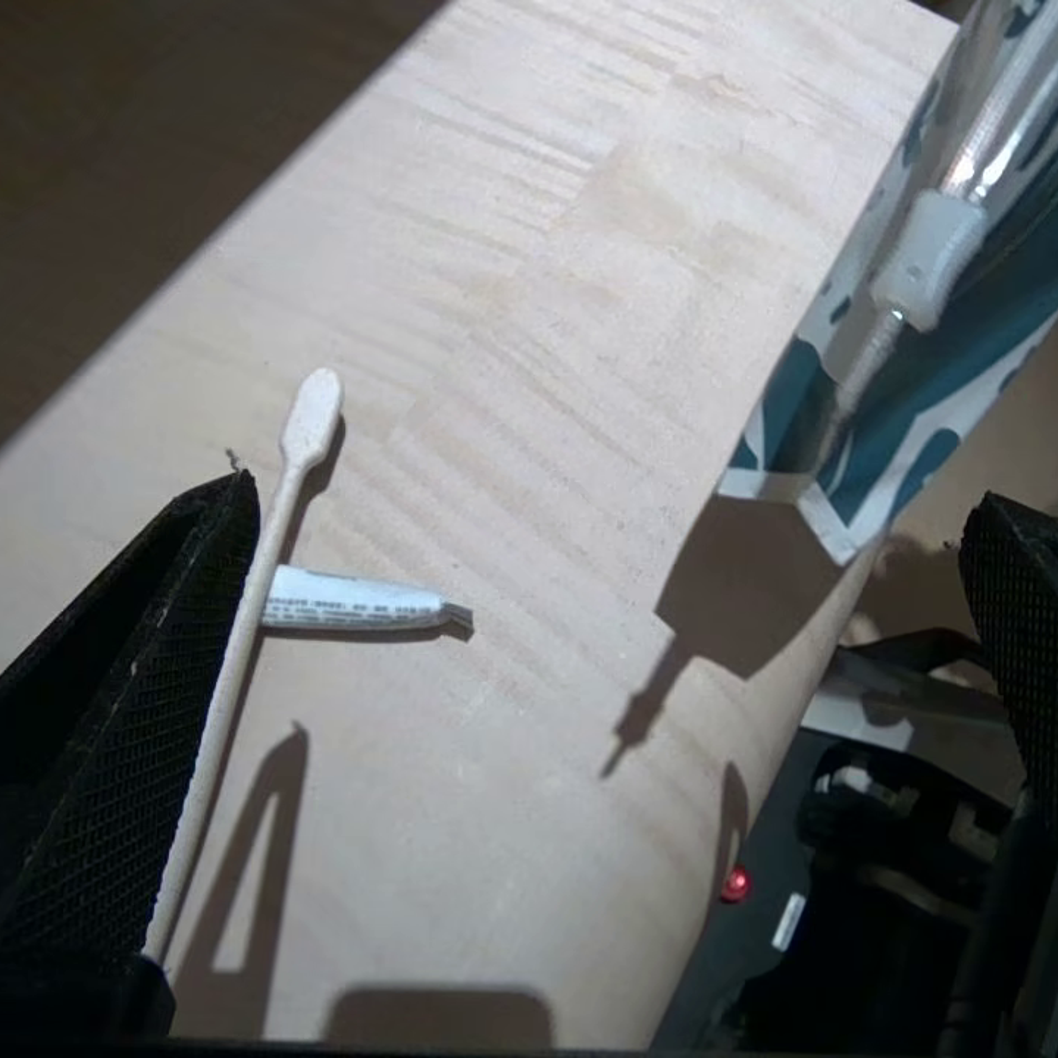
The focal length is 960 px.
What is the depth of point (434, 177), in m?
0.288
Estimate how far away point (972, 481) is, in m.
1.150
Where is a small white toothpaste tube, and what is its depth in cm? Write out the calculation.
Position in the image: (321, 600)
Edge pixels: (267, 596), (460, 606)
Size in the image = √((460 − 267)² + (606 − 596)²) = 193 px
Physical size ≈ 4.4 cm
Distance = focal length × physical size / size in the image = 960 × 4.4 / 193 = 21.9 cm
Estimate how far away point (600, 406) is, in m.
0.261
